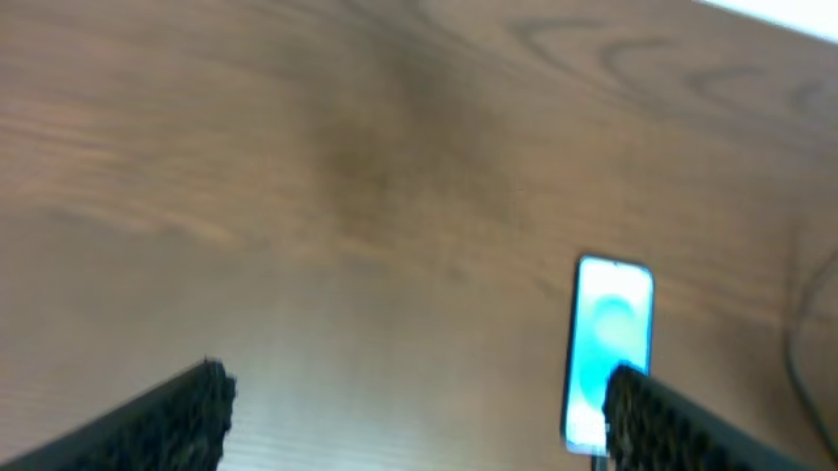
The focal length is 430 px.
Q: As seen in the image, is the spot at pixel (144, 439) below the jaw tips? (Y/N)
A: Y.
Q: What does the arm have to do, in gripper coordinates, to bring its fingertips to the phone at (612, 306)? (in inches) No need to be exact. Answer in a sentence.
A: The fingertips will meet the phone at (612, 306) after a gripper-frame move of 7 inches right, 6 inches down and 9 inches forward.
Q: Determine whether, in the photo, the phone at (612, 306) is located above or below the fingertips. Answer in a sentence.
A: In the photo, the phone at (612, 306) is above the fingertips.
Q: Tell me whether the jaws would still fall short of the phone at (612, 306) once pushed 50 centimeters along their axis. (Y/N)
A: N.
